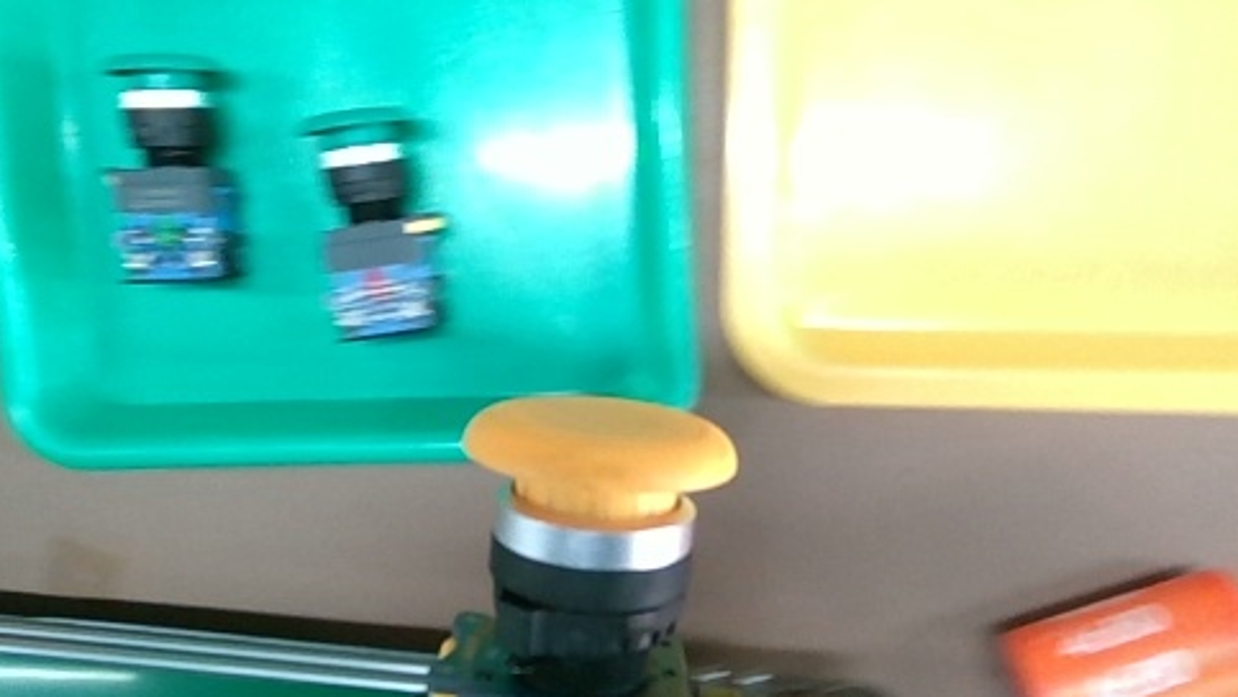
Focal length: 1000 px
(1) how long is the thing, the yellow-orange-capped push button at (x=590, y=462)
A. 2.4 cm B. 1.6 cm C. 1.1 cm D. 3.7 cm
Solution: D
